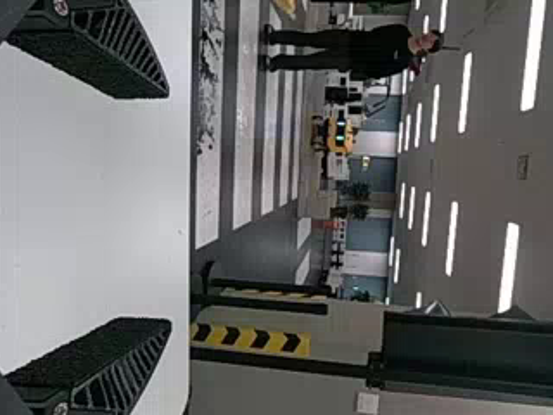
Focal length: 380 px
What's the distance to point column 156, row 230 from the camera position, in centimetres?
53.7 centimetres, roughly.

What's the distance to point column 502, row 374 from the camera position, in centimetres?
135.8 centimetres, roughly.

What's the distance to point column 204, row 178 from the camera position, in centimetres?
257.7 centimetres, roughly.

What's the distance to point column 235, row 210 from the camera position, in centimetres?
324.9 centimetres, roughly.

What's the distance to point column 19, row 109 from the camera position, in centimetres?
32.0 centimetres, roughly.

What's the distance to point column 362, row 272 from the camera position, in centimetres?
988.7 centimetres, roughly.

